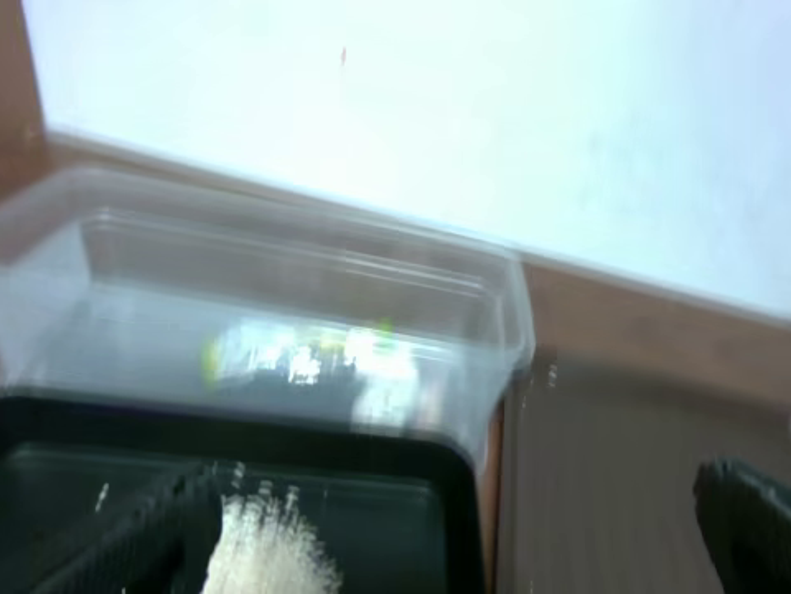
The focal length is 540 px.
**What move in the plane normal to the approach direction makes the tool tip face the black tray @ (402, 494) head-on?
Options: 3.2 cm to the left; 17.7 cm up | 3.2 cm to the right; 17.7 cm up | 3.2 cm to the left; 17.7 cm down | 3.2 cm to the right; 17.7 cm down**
3.2 cm to the left; 17.7 cm down

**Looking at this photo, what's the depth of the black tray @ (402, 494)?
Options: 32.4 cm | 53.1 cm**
32.4 cm

